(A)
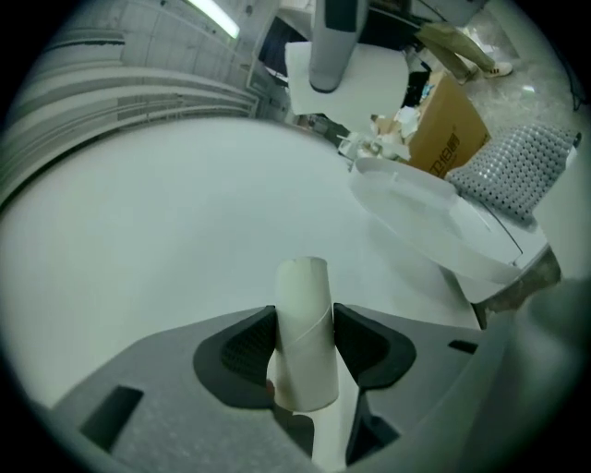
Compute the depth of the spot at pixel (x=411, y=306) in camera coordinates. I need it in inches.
10.8in
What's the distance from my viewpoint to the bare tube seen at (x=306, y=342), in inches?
3.6in
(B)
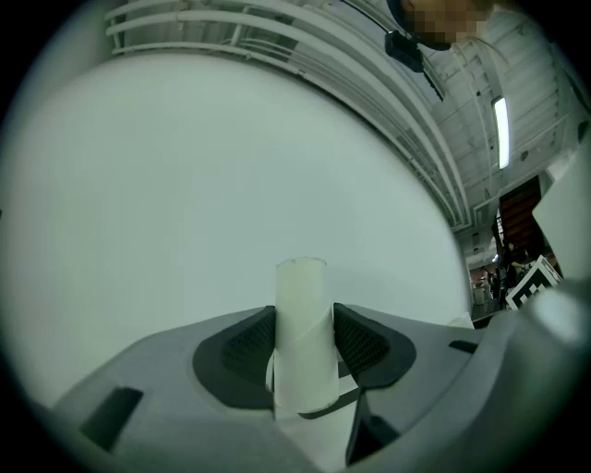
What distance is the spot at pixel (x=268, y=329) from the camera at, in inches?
3.7in
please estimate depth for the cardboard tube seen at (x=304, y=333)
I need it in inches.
3.6in
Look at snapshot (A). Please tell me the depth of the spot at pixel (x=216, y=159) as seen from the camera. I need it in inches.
17.8in
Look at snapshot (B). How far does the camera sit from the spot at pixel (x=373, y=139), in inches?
35.3in
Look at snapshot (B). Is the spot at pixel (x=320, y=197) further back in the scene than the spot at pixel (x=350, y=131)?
no
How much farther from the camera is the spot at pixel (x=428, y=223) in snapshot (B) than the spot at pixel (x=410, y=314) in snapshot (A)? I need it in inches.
22.7in
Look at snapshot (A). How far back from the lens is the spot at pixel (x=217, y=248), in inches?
8.5in
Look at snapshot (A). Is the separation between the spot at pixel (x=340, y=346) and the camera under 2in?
no
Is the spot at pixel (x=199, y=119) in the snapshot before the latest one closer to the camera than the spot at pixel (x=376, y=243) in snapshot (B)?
no
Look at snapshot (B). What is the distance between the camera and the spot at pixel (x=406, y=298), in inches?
14.5in
